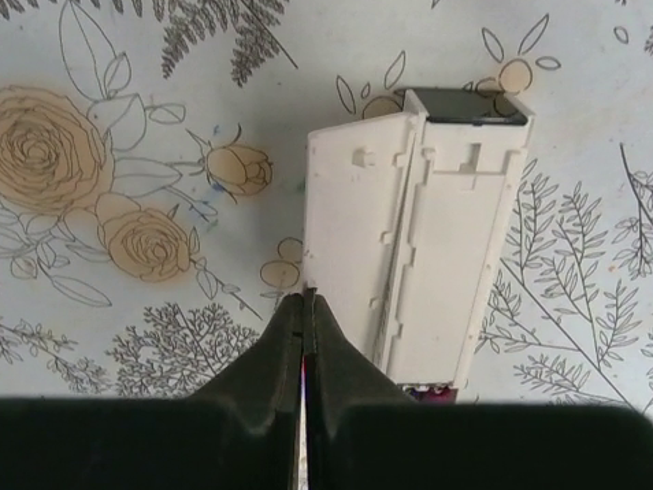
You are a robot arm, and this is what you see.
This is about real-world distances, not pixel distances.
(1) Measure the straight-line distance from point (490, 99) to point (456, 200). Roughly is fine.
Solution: Estimated: 3 centimetres.
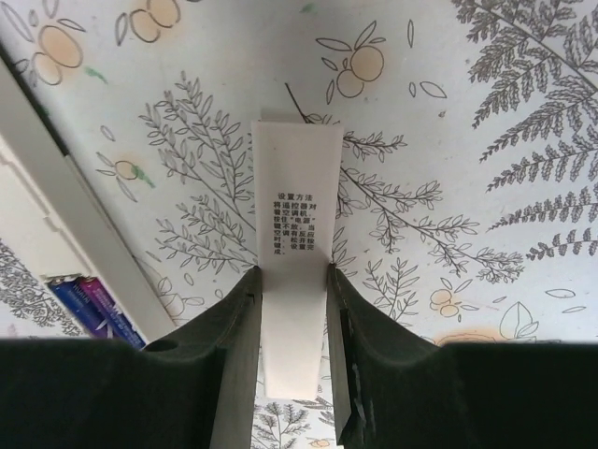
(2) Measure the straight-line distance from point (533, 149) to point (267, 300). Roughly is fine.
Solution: Estimated: 12 centimetres.
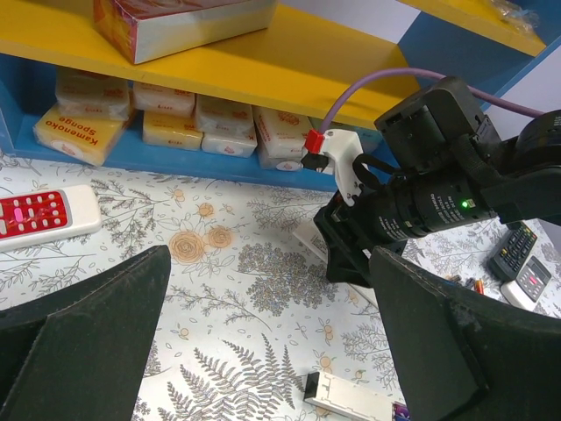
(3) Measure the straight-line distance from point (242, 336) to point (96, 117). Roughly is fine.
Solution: Estimated: 28 centimetres.
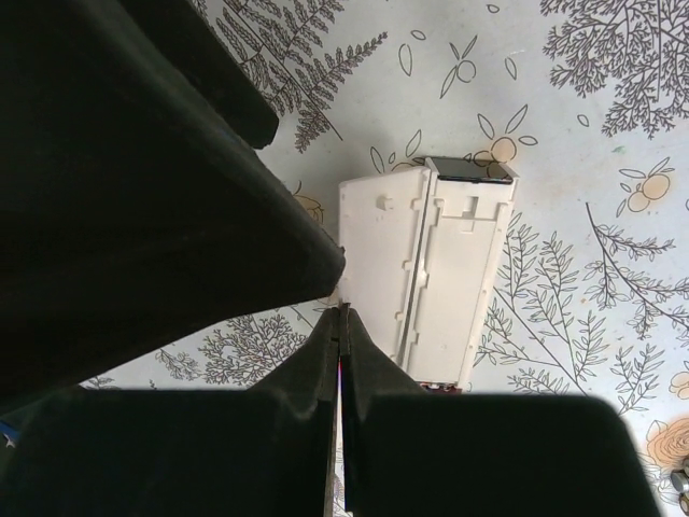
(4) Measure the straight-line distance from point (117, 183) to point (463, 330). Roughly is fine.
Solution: Estimated: 14 centimetres.
